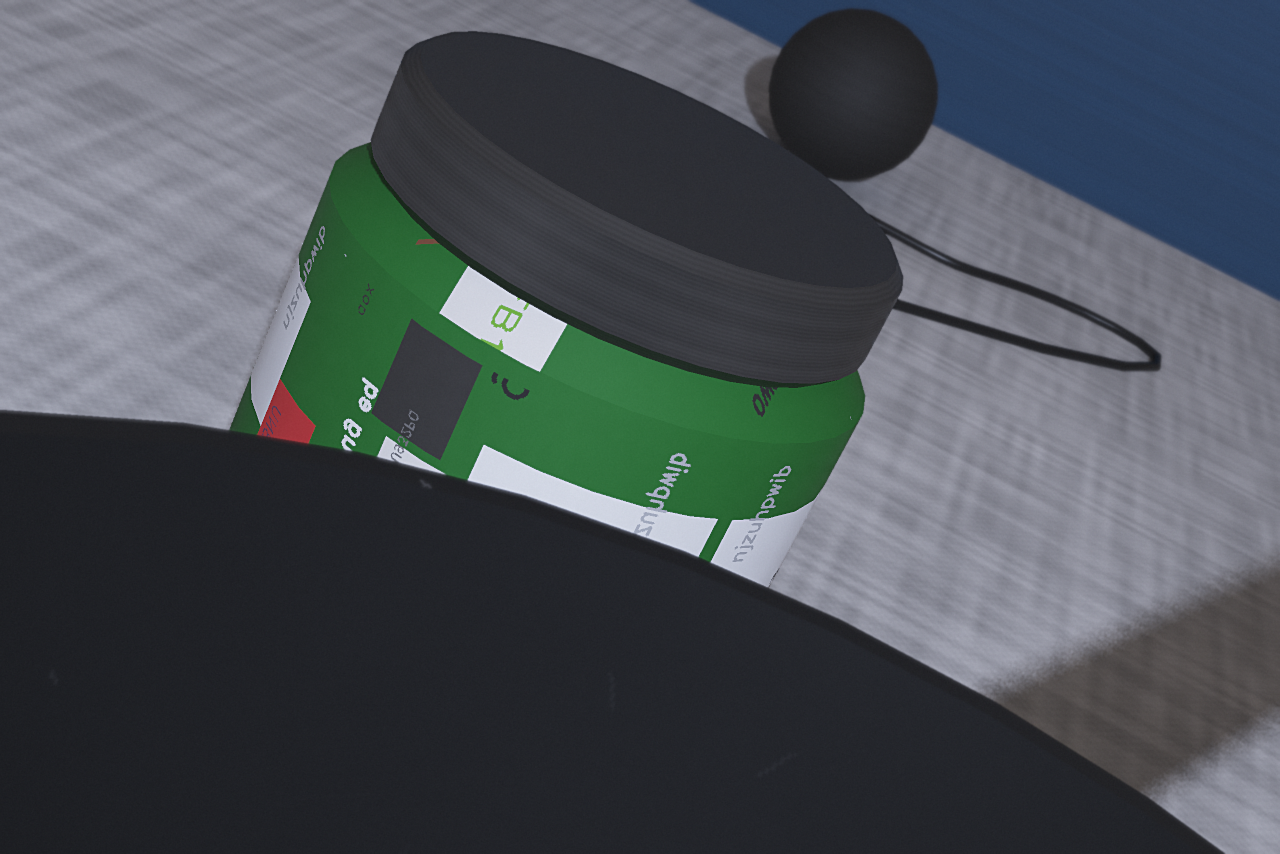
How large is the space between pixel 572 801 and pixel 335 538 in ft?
0.113

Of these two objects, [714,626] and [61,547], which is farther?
[714,626]

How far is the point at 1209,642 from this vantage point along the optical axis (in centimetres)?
47.0

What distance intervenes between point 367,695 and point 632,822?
27mm

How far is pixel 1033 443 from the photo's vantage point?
54.0 cm

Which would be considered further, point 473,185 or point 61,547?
point 473,185

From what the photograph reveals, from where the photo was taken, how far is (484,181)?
9.56 inches

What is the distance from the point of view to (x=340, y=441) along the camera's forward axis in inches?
10.09

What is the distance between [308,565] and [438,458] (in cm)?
8.6

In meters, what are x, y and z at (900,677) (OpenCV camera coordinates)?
(0.022, 0.021, 0.171)

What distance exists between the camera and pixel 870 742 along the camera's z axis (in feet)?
0.570

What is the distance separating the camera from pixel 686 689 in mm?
174

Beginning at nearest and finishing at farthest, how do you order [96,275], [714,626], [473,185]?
[714,626] < [473,185] < [96,275]

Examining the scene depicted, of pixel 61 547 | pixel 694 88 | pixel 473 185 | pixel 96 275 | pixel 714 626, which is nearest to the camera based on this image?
pixel 61 547

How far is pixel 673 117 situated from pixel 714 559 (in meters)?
0.068

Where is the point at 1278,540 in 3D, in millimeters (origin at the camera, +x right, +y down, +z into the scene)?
(176, 31, 557)

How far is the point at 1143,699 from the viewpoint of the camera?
0.427m

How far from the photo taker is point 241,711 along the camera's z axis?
169mm

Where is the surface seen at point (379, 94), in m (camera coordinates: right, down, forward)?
(-0.072, -0.092, 0.561)

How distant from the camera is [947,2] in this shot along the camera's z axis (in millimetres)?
1032

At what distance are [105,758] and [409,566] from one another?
29 millimetres

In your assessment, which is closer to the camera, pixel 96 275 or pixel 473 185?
pixel 473 185

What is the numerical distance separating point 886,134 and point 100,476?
533mm
